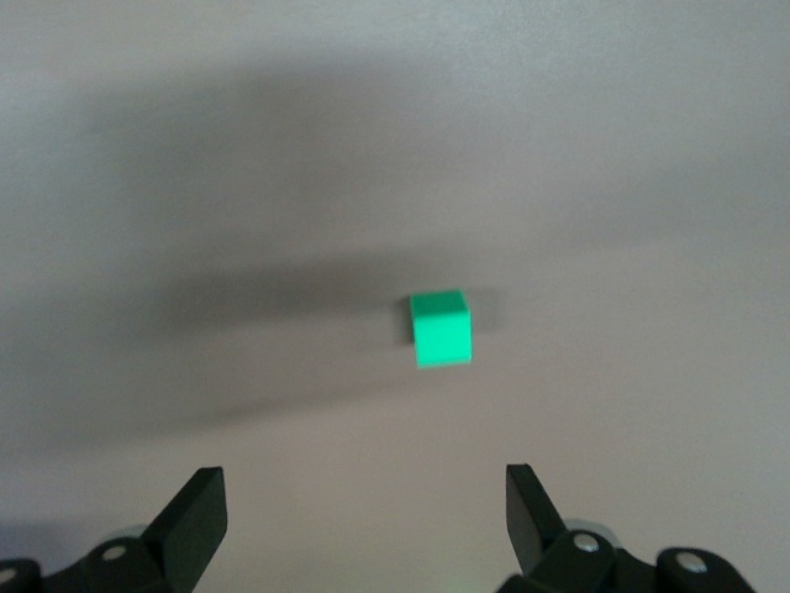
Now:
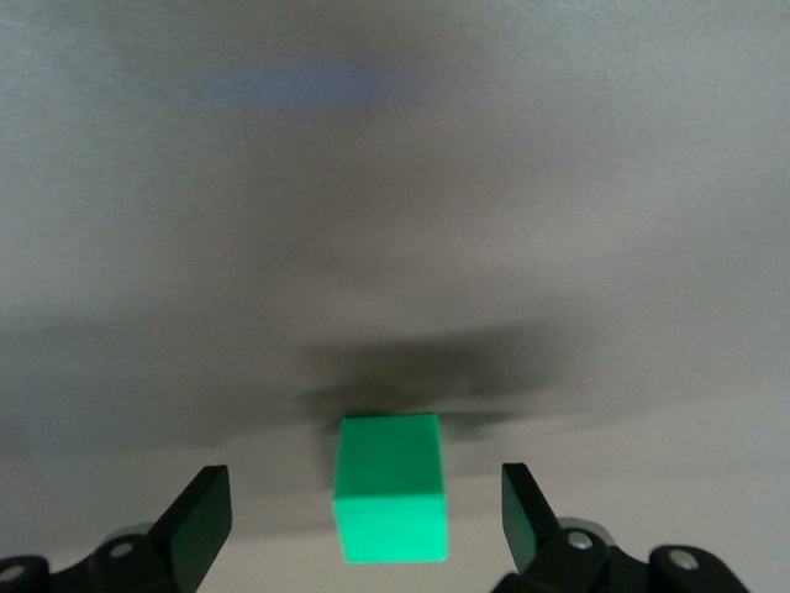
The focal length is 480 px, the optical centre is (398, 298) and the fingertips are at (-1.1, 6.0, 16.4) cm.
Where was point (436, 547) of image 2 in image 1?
[465, 349]
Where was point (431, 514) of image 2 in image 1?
[462, 325]
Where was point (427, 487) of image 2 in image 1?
[460, 308]
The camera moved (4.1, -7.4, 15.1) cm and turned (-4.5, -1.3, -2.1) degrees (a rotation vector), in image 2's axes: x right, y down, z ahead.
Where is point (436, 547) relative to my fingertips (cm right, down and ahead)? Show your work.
Match in image 1: (465, 349)
Lens distortion: small
Corrected for the turn = (465, 349) rotated by (4.5, 1.3, 2.1) degrees = (475, 314)
Disparity in y = 314 - 547 = -233 px
Pixels from centre = 314 - 298 = 16 px
Depth = (focal length * move down - pixels from centre * move ahead) / disparity = (480 * (-7.4) - 16 * 15.1) / (-233) = (-3552 - 241.6) / (-233) = -3793.6 / (-233) = 16.3 cm
Right of the camera = (x - centre x) * depth / focal length = (436 - 398) * 16.3 / 480 = 1.3 cm
Down from the camera = (y - centre y) * depth / focal length = (547 - 298) * 16.3 / 480 = 8.5 cm
Offset = (right, down, depth) - fingertips = (1.3, 8.5, 16.3) - (-1.1, 6.0, 16.4) = (2.4, 2.5, -0.1) cm
Would closing now pinch that exact spot? no
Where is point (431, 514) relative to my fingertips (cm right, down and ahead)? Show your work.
Match in image 1: (462, 325)
Lens distortion: small
Corrected for the turn = (462, 325) rotated by (4.5, 1.3, 2.1) degrees = (473, 290)
Disparity in y = 290 - 514 = -224 px
Pixels from centre = 290 - 298 = -8 px
Depth = (focal length * move down - pixels from centre * move ahead) / disparity = (480 * (-7.4) - (-8) * 15.1) / (-224) = (-3552 - (-120.8)) / (-224) = -3431.2 / (-224) = 15.3 cm
Right of the camera = (x - centre x) * depth / focal length = (431 - 398) * 15.3 / 480 = 1.1 cm
Down from the camera = (y - centre y) * depth / focal length = (514 - 298) * 15.3 / 480 = 6.9 cm
Offset = (right, down, depth) - fingertips = (1.1, 6.9, 15.3) - (-1.1, 6.0, 16.4) = (2.2, 0.9, -1.1) cm
Would closing now pinch that exact spot? maybe
